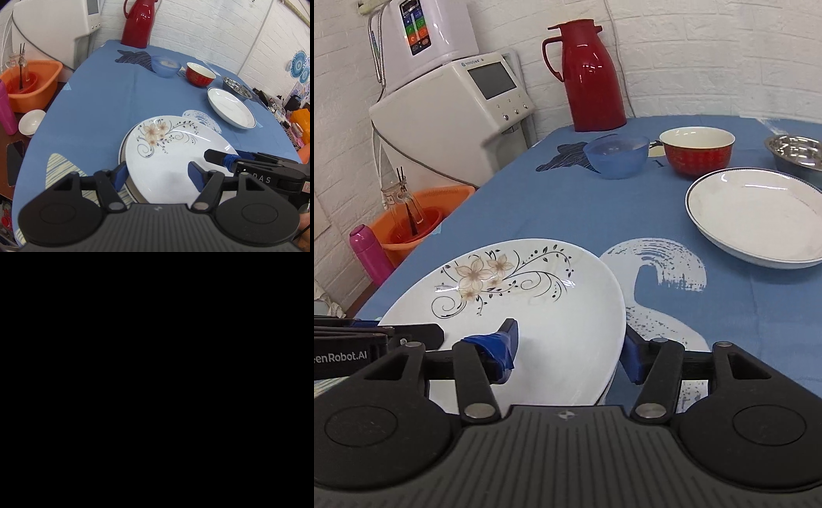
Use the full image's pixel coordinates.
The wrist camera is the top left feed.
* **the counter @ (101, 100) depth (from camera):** 0.280 m
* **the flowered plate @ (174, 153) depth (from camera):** 0.214 m
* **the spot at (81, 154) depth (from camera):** 0.188 m
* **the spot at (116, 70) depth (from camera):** 0.391 m
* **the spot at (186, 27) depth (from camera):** 0.664 m
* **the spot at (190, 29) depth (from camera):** 0.672 m
